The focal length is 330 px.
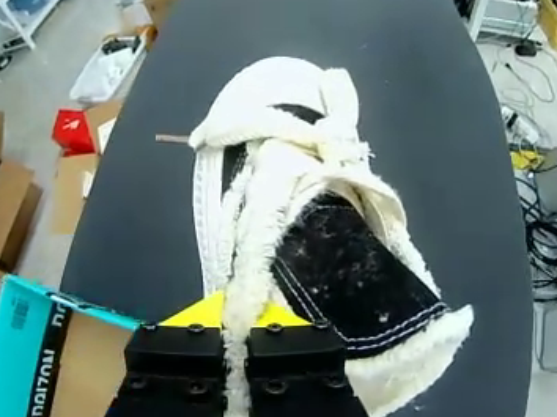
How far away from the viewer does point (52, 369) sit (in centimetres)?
35.3

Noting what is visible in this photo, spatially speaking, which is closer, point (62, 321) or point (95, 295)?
point (62, 321)

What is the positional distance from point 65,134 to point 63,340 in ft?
4.133

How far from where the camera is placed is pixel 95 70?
4.490 ft

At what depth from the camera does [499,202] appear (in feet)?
1.351

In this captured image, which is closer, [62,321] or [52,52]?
[62,321]

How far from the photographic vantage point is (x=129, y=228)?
0.463 m

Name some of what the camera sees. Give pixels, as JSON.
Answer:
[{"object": "shoe", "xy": [313, 197]}]

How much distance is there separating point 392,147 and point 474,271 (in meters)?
0.214

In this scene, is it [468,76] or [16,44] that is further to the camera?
[16,44]

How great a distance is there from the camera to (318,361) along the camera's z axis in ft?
0.258

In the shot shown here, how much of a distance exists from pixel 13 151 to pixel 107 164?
5.856 ft

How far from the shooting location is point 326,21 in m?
0.591

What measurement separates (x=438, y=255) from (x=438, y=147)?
16.5 centimetres

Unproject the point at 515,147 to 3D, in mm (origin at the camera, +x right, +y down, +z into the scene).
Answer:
(1099, -239, 1226)

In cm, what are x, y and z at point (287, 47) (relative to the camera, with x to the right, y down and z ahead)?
(2.2, -29.7, 57.0)

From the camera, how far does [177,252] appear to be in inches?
17.36

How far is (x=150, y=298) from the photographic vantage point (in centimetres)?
41.9
